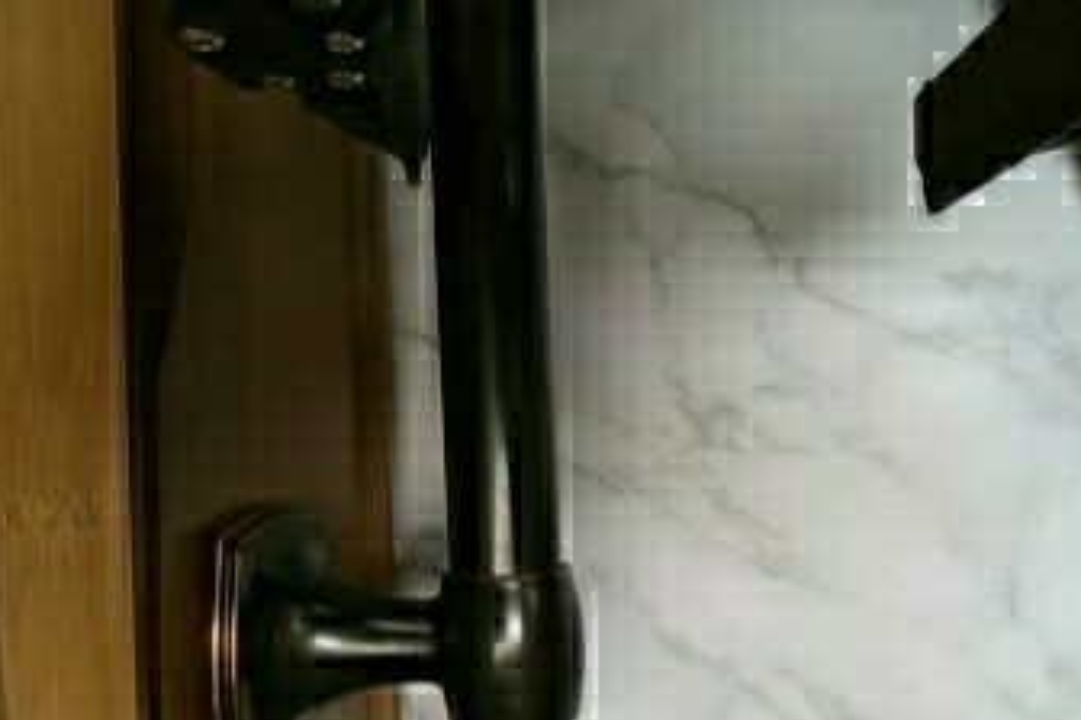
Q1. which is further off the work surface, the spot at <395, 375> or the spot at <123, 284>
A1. The spot at <123, 284>.

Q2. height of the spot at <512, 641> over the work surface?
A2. Roughly 85 mm.

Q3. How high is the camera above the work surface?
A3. Roughly 262 mm.

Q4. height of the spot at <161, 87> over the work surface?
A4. Roughly 115 mm.

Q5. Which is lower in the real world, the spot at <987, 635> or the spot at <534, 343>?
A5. The spot at <987, 635>.

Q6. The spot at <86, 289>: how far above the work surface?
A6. Roughly 129 mm.

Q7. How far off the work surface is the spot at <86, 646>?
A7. Roughly 129 mm.

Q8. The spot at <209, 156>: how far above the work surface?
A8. Roughly 98 mm.

